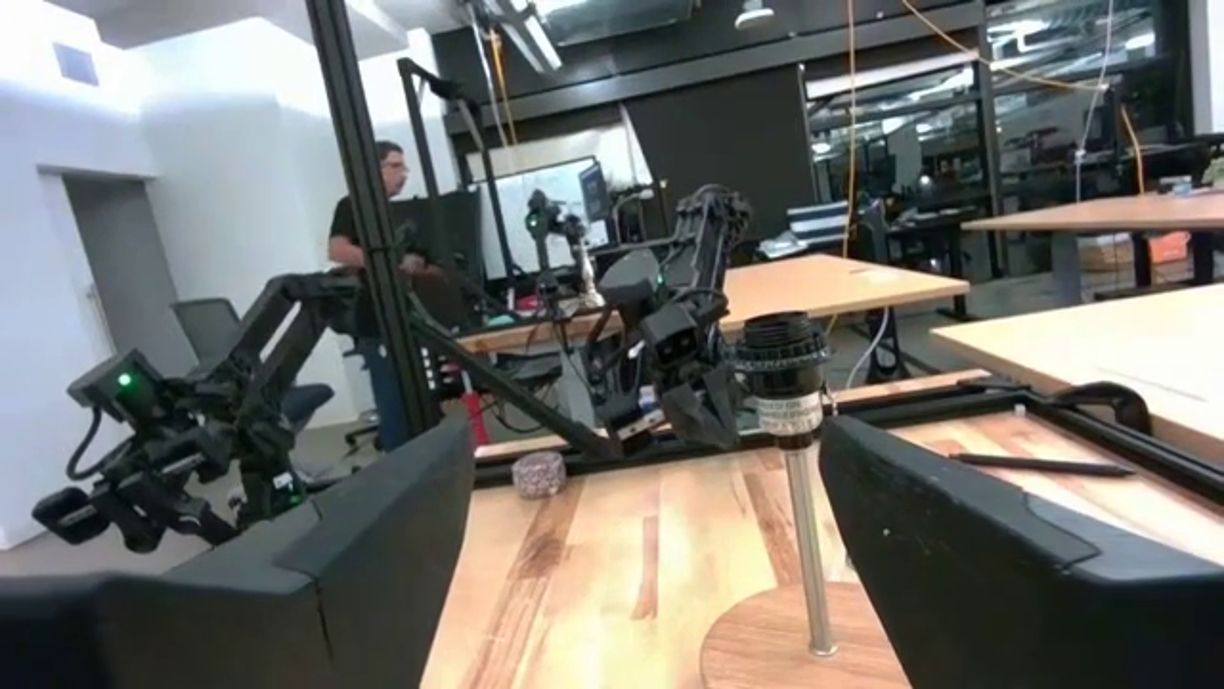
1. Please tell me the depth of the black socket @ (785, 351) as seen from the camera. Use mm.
300 mm.
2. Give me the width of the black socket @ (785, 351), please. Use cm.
4.1 cm.
